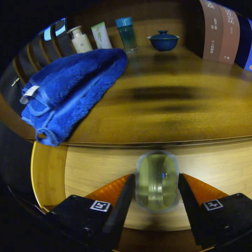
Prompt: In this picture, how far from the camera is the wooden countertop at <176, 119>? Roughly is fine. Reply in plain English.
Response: 97 mm.

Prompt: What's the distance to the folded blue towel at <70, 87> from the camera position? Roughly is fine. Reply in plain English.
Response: Its depth is about 116 mm.

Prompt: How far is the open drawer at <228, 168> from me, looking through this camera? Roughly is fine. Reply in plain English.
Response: It's 131 mm away.

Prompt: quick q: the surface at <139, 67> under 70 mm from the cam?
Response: no

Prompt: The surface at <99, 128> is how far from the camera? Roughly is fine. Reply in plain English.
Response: Roughly 120 mm.

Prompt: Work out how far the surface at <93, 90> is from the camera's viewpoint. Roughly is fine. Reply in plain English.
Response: Roughly 138 mm from the viewpoint.

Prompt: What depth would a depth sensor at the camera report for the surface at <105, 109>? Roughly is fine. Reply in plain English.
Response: Looks like 134 mm.

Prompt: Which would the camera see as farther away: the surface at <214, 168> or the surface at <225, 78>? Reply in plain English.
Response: The surface at <214, 168>, it's more distant.

